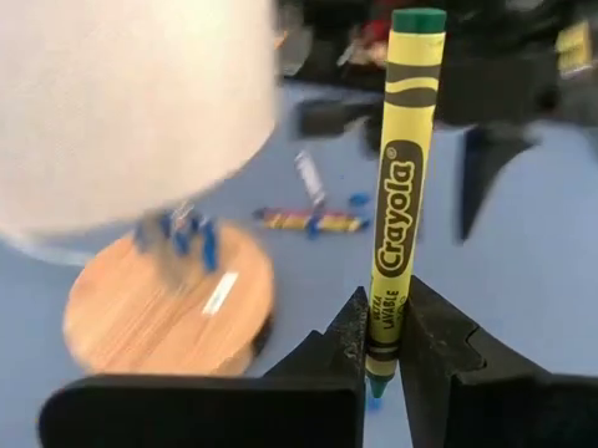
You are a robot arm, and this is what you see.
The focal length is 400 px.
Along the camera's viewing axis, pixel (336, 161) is 451 mm out.
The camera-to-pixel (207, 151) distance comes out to 148 mm.
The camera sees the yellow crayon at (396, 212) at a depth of 76 mm.
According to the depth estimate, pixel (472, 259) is 353 mm from the camera.
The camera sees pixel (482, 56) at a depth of 173 mm.
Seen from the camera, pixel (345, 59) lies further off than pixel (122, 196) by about 415 mm.
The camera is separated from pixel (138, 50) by 118 mm.
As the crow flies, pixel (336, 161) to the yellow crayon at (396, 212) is 381 mm.
